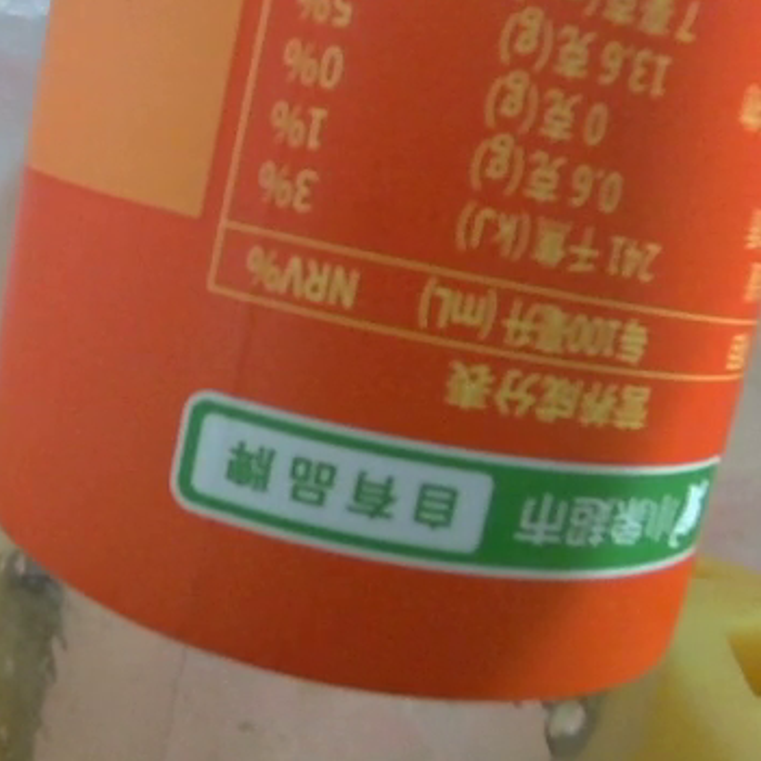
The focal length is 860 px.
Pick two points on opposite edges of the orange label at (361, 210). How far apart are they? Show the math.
Actual size ≈ 5.3 cm
Endpoints: (40, 128), (754, 312)
Size in pixels = √((754 − 40)² + (312 − 128)²) = 737 px
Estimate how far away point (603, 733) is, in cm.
6.0
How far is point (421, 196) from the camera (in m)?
0.051
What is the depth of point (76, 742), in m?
0.060
